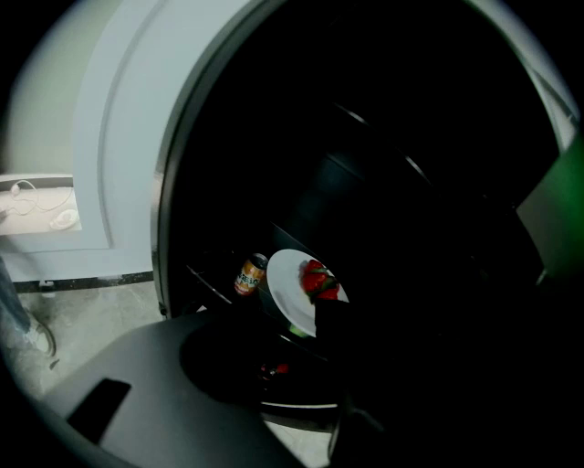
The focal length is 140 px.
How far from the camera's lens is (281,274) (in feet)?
0.584

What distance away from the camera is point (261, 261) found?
35.0cm

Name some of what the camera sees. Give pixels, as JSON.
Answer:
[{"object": "shelf", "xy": [213, 286]}]

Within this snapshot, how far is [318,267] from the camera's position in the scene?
205 millimetres
